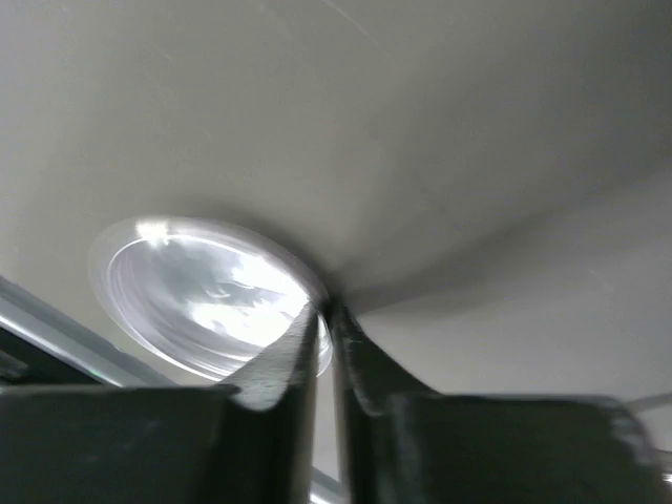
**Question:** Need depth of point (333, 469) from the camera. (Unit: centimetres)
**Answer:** 26.5 cm

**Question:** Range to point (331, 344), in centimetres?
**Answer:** 15.9 cm

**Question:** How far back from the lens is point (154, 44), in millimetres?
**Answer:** 96 mm

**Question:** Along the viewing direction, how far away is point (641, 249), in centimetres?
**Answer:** 10.5 cm

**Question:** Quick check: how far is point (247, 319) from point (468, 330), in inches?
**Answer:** 3.3 in

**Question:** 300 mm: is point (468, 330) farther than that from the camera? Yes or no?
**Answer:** no

